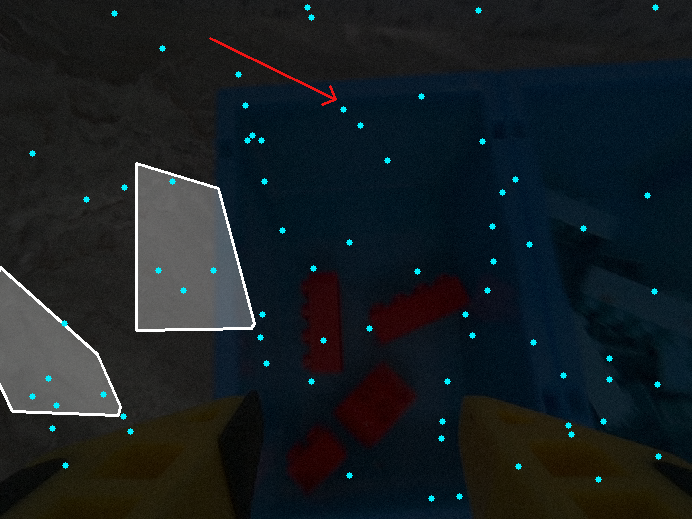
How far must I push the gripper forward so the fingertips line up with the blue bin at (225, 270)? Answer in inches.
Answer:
4.2 in
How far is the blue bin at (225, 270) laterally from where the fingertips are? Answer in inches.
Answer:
Left 2.4 in
